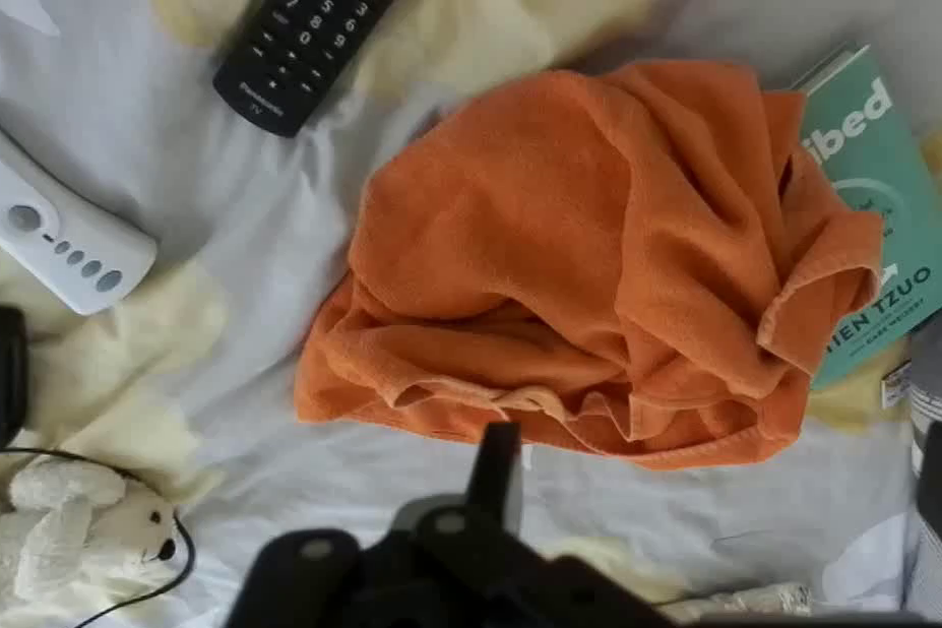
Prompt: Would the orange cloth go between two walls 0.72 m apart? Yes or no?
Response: yes

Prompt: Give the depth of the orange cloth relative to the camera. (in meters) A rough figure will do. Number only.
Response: 0.44

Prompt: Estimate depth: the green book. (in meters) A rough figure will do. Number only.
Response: 0.55

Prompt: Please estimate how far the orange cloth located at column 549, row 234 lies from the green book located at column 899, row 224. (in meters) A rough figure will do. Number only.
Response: 0.28

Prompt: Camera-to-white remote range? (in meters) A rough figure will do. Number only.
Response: 0.42

